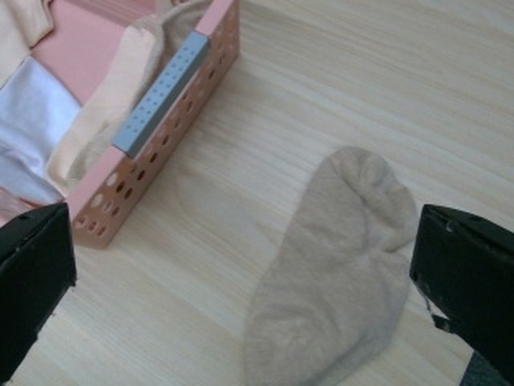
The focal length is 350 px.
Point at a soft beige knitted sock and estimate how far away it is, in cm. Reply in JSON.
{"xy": [328, 301], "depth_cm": 21.9}
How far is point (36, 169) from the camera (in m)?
0.254
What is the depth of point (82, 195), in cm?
17.2
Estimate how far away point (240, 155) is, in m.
0.256
